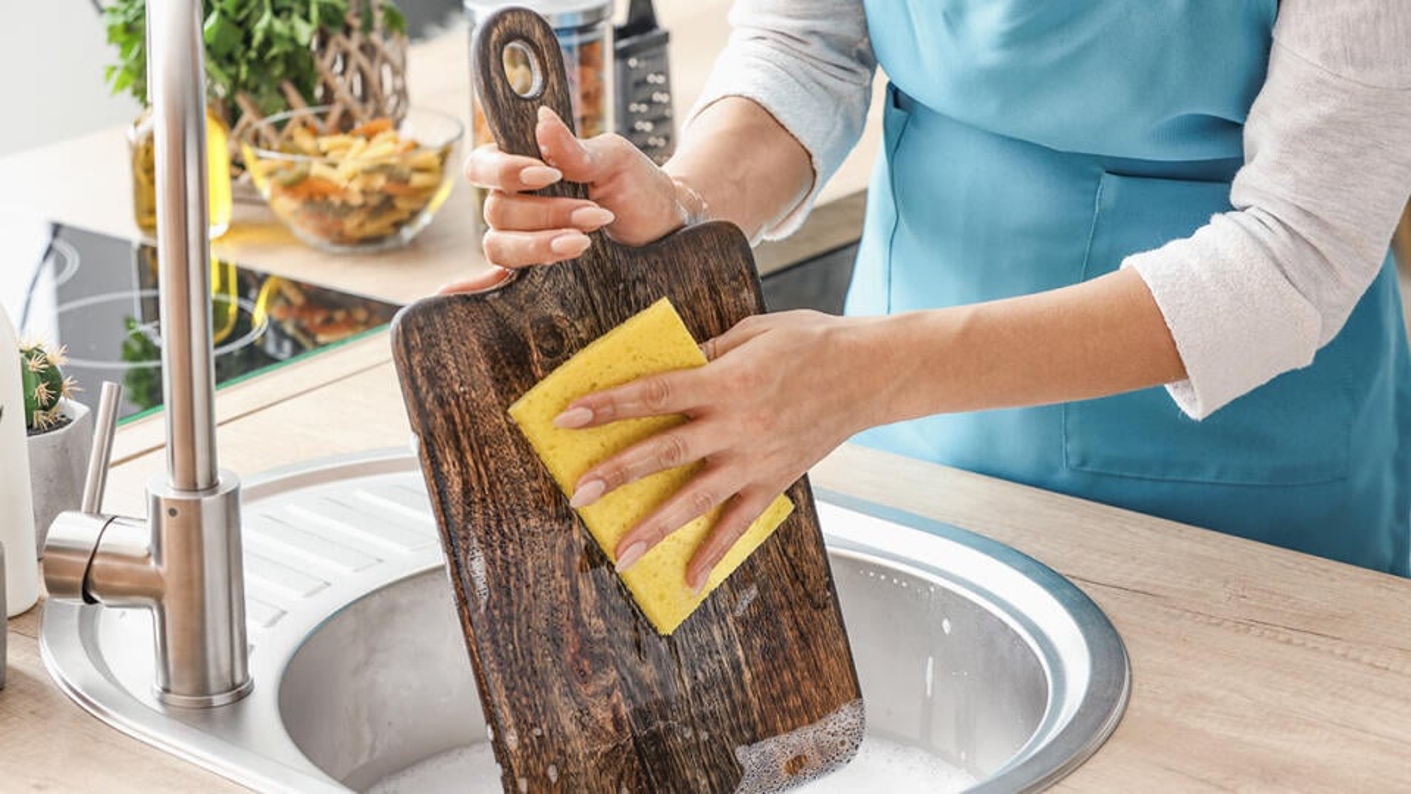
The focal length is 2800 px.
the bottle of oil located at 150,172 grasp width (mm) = 77
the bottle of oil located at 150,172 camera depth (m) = 2.177
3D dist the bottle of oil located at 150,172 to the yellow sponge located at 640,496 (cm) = 81.8
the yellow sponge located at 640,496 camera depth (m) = 1.499
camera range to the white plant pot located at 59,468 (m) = 1.570
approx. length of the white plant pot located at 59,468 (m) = 0.090
